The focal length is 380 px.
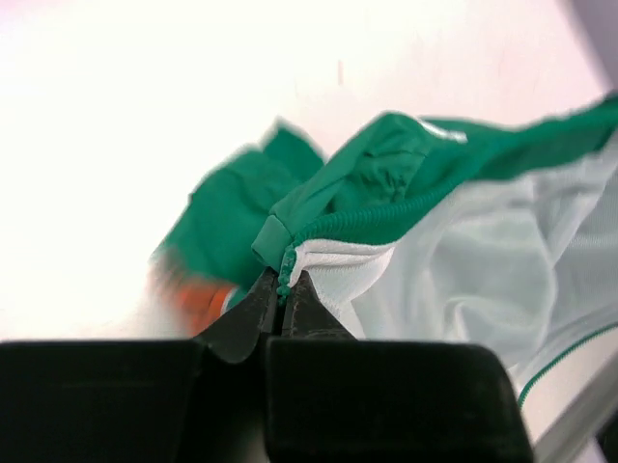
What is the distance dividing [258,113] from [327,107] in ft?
0.264

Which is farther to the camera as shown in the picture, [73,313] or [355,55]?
[355,55]

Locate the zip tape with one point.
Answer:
(357, 227)

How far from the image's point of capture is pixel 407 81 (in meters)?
0.460

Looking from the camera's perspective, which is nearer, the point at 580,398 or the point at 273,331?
the point at 273,331

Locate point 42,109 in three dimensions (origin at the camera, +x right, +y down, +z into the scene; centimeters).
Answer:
(-22.7, -11.0, 32.7)

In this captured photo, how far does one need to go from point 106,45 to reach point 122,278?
0.216 m

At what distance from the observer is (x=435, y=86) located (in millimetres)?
473

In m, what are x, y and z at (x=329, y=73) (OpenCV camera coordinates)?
(0.032, -0.182, 0.425)

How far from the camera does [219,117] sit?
1.229 ft

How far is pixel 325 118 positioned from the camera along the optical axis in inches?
16.39

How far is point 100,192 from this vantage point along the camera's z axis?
0.334 metres

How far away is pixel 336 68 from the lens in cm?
42.9

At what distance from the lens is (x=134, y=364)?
0.034m

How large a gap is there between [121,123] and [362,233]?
28.5 centimetres

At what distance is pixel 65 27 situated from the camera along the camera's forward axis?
340 mm

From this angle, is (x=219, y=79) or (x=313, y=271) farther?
(x=219, y=79)

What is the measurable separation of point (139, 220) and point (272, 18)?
0.261m
